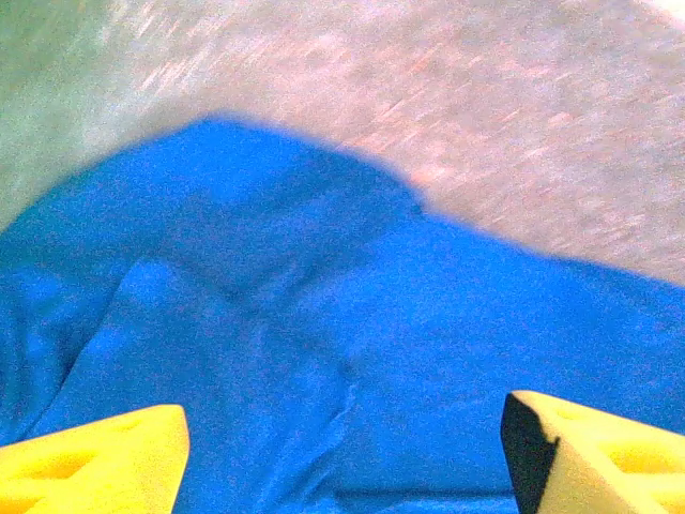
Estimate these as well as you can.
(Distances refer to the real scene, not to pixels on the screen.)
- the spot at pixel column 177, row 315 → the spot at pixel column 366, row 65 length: 21.7 centimetres.
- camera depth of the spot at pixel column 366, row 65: 30.6 centimetres.
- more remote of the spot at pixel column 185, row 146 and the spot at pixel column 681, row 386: The spot at pixel column 681, row 386.
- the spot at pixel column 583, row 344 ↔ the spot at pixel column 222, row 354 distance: 33.1 centimetres.
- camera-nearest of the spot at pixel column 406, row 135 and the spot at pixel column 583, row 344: The spot at pixel column 406, row 135.
